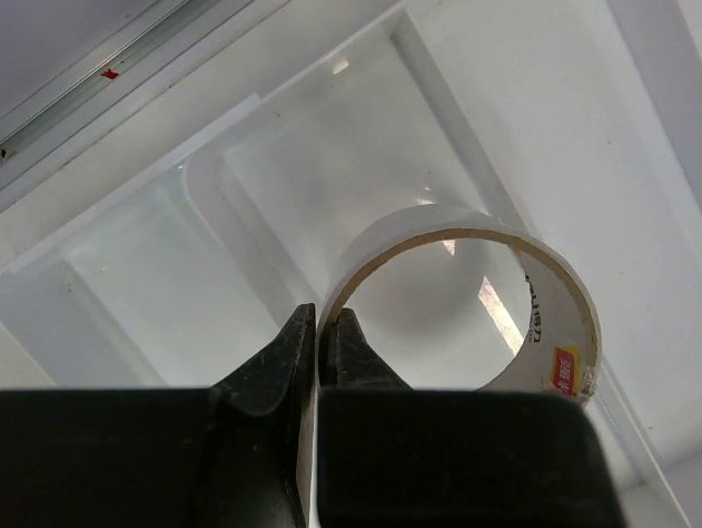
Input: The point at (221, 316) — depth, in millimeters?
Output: 211 mm
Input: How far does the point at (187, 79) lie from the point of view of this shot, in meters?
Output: 0.185 m
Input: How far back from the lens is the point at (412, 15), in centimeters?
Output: 17.4 cm
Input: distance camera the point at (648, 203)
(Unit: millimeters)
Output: 199 mm
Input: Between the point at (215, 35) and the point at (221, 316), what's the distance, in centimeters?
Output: 12.7 cm
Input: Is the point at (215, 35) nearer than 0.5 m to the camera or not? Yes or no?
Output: Yes
